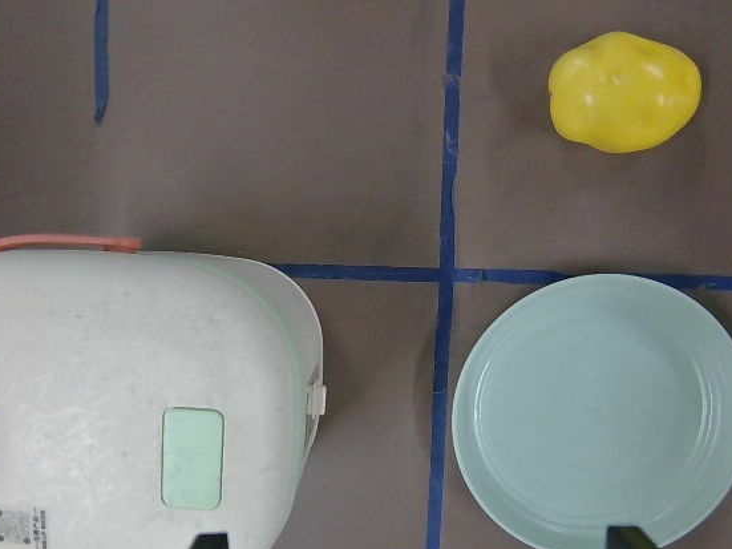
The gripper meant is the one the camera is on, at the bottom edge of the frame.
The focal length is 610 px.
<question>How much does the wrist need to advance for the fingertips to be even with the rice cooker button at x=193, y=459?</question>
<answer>10.7 centimetres</answer>
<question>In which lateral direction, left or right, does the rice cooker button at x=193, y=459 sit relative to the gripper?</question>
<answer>left</answer>
